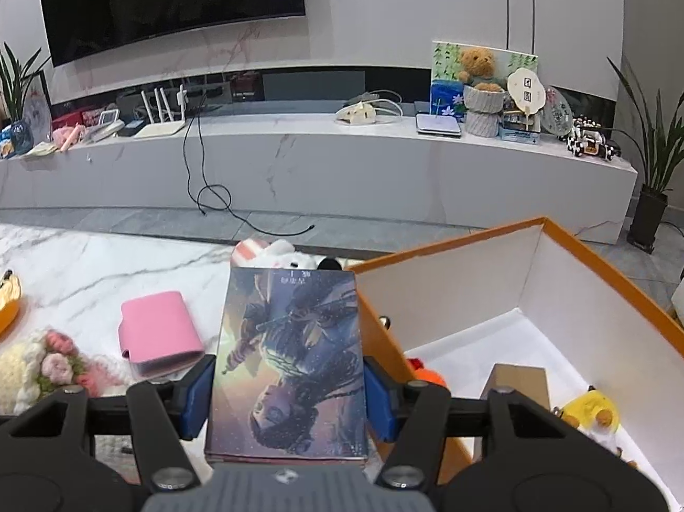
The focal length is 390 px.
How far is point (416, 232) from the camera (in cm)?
125.7
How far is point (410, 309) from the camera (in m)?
0.31
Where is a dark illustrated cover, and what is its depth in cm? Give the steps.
Location: (290, 363)
Edges: (216, 364), (363, 366)
Span in the image = √((363 − 216)² + (366 − 364)²) = 147 px
Real span ≈ 4.9 cm
Distance = focal length × real span ÷ span in the image = 390 × 4.9 ÷ 147 = 13.0 cm
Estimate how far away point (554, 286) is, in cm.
31.1
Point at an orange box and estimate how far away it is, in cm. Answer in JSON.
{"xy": [611, 285], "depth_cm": 24.1}
